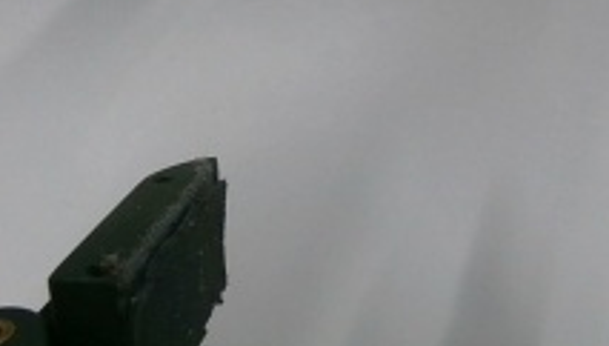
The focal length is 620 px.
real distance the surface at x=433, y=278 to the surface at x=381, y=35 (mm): 90
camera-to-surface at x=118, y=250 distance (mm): 73
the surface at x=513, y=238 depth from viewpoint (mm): 161
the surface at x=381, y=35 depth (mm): 207
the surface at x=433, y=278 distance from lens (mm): 156
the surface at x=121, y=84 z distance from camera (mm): 201
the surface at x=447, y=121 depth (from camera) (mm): 185
